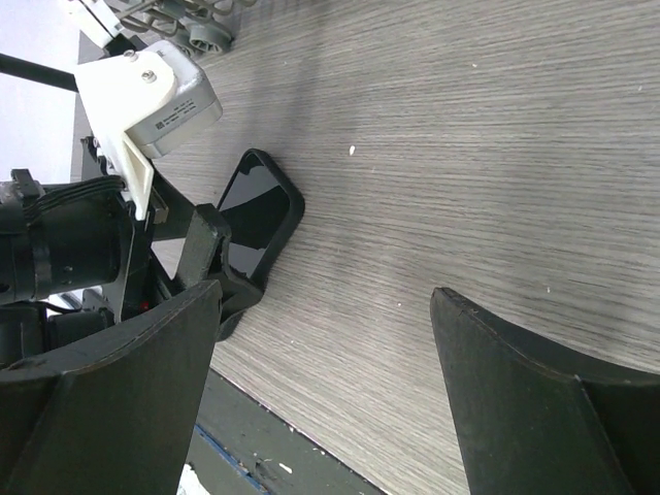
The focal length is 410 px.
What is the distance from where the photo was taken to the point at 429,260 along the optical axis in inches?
8.26

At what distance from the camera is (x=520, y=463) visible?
0.262 feet

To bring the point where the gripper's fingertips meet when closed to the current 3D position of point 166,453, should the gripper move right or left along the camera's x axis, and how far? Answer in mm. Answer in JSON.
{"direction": "left", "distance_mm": 40}

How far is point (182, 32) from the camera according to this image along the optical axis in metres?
0.34

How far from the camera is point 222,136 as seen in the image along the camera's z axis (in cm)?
34.0

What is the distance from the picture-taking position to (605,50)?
6.23 inches

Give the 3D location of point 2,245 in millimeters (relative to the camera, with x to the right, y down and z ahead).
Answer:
(-147, 0, 178)

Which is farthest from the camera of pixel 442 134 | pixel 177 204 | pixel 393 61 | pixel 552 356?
pixel 177 204

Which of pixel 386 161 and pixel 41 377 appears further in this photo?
pixel 386 161

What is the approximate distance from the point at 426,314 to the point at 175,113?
156 millimetres

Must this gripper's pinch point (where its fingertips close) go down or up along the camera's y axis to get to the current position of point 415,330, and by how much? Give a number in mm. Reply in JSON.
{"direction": "down", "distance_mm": 26}

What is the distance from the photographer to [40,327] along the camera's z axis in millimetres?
417

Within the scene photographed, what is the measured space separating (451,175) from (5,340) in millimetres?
445

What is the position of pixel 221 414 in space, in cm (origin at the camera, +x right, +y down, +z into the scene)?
(-9.3, 14.0, 33.8)

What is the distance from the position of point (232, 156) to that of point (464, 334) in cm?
26.6

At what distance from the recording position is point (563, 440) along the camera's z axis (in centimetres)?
6.5

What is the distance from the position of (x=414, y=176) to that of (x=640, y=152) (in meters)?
0.10

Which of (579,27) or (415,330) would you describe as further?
(415,330)

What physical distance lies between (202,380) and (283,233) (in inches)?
6.14

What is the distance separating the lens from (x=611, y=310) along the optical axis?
6.15 inches

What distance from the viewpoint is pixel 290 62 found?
283 millimetres

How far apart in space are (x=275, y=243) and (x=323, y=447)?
0.450 ft

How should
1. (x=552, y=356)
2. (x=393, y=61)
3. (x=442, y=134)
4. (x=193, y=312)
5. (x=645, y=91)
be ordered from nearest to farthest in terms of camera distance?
(x=552, y=356), (x=193, y=312), (x=645, y=91), (x=442, y=134), (x=393, y=61)

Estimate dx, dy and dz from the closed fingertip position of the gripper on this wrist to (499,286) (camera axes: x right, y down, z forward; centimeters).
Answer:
(8.0, 0.0, 3.6)

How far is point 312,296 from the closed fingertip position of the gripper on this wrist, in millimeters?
118

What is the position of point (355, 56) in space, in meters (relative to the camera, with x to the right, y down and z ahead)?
(0.014, -0.116, 0.244)

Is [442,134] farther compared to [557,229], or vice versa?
[442,134]
